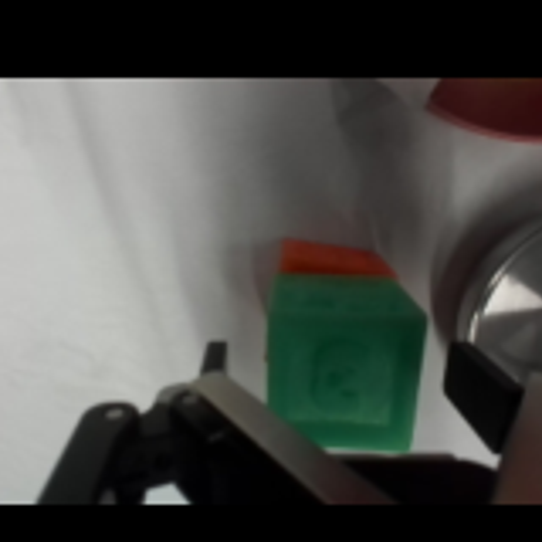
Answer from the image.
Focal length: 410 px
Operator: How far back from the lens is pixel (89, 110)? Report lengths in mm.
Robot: 228 mm
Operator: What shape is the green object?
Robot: The green object is shaped like a cube.
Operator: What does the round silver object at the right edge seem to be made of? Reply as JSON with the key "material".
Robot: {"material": "metal"}
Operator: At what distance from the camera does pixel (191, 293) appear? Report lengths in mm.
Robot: 249 mm
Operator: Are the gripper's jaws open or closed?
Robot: Open
